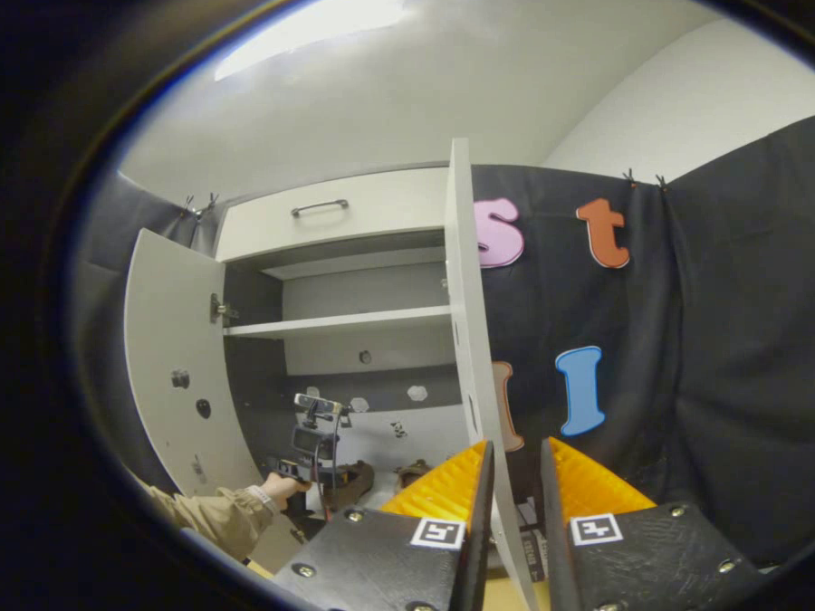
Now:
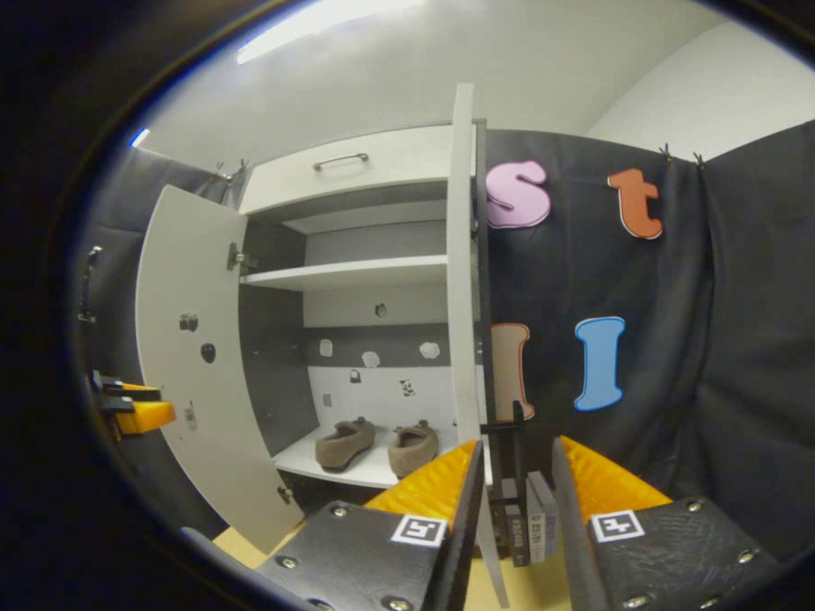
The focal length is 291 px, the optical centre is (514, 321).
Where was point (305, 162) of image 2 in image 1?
[282, 207]
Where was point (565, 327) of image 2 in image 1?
[545, 360]
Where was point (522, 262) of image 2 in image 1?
[500, 301]
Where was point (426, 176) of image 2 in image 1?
[409, 225]
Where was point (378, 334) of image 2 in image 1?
[364, 380]
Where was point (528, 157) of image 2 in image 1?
[499, 194]
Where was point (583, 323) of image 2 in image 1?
[562, 355]
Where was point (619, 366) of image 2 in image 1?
[600, 391]
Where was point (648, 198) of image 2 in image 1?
[615, 227]
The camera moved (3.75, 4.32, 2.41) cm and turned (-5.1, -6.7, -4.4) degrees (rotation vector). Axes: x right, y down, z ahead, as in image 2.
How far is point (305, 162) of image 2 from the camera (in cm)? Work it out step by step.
Same point in image 1: (282, 207)
Lens distortion: too large to triangulate
Depth ≈ 36.6 cm
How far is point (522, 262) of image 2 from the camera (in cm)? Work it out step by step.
Same point in image 1: (500, 301)
Lens distortion: too large to triangulate
Depth ≈ 71.9 cm
